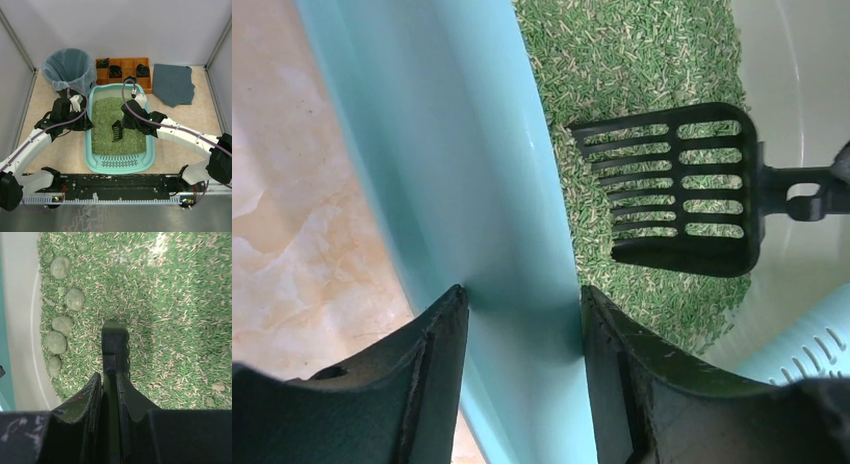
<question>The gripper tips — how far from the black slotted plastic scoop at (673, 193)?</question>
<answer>Approx. 136 mm</answer>
